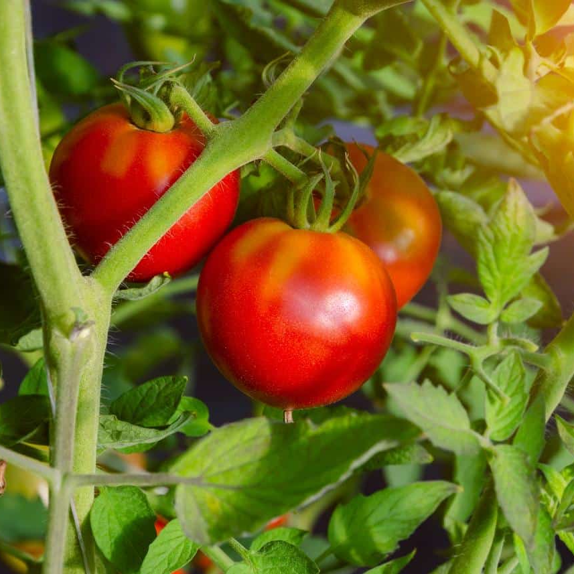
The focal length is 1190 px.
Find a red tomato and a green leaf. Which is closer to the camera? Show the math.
Red tomato: pixel (294, 313), depth ≈ 42.1 cm
Green leaf: pixel (280, 469), depth ≈ 33.8 cm
Compare the depths: 33.8 < 42.1
Answer: green leaf
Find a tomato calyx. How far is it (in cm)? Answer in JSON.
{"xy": [160, 92], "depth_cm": 43.3}
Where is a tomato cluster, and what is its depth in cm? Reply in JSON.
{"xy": [258, 265], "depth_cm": 42.2}
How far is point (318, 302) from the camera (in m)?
0.423
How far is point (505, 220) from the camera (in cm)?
37.2
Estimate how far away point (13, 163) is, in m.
0.343
